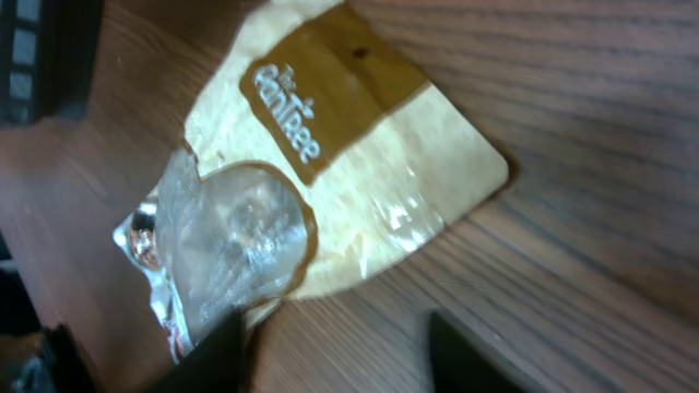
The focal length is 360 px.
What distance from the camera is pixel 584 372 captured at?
0.376ft

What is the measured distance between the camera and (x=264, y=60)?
0.164 metres

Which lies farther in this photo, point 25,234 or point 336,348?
point 25,234

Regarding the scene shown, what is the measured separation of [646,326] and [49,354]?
0.536 metres

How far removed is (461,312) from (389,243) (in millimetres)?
42

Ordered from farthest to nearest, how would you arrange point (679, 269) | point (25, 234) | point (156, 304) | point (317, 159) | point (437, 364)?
1. point (25, 234)
2. point (156, 304)
3. point (317, 159)
4. point (679, 269)
5. point (437, 364)

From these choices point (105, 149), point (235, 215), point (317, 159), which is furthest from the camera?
point (105, 149)

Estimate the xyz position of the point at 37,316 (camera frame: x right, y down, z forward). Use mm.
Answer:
(-425, 166, 483)

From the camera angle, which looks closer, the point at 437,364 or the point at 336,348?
the point at 437,364

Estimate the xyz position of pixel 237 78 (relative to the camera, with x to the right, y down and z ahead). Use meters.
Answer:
(-0.053, -0.057, 0.172)

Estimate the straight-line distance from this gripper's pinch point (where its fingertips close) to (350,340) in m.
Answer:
0.083

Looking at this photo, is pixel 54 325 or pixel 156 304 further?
pixel 54 325

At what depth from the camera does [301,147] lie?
0.481 feet

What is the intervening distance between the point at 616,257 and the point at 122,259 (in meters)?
0.356

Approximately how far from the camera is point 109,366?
1.124ft

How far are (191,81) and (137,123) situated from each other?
8.7cm

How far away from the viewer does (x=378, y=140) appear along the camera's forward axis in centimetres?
13.1

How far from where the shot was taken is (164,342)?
278 mm

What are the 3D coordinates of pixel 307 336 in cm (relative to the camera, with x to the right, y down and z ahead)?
(-2.0, 7.5, 18.6)

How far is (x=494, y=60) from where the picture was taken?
129mm

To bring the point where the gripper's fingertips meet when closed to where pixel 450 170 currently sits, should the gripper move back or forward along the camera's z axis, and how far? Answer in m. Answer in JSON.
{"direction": "forward", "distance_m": 0.025}

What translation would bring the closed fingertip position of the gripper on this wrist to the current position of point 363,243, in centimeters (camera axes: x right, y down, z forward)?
(0.7, -1.6, 4.1)

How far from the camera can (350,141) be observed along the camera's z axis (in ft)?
0.446

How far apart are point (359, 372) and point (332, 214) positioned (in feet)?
0.269

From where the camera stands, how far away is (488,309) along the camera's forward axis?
13.2 centimetres

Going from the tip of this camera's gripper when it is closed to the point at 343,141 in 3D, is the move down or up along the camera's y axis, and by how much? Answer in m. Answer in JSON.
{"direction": "up", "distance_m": 0.056}

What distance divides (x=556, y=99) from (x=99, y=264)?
15.97 inches
